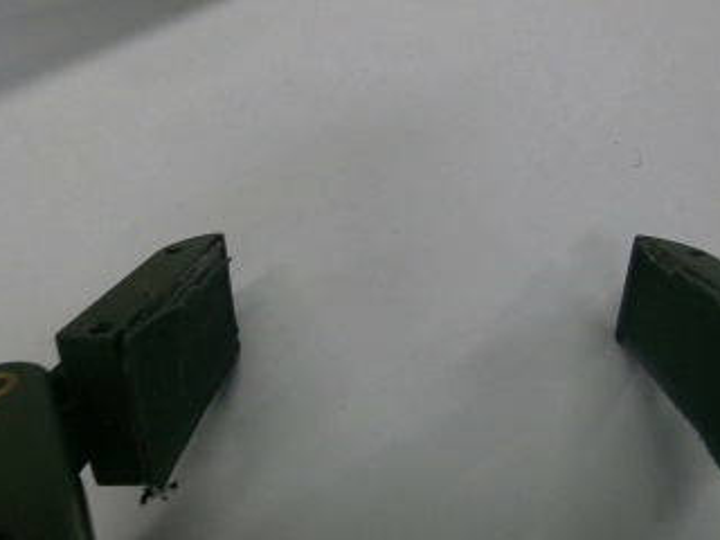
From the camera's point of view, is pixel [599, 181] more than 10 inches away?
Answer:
nope
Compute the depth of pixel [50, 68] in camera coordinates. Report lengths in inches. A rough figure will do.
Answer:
about 5 inches
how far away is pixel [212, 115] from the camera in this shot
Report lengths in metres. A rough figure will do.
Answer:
about 0.13 metres
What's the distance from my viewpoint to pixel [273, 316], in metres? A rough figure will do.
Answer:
about 0.11 metres
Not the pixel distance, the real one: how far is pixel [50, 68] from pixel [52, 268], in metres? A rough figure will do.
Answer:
about 0.06 metres
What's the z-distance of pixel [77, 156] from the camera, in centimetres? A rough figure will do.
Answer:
about 13 centimetres
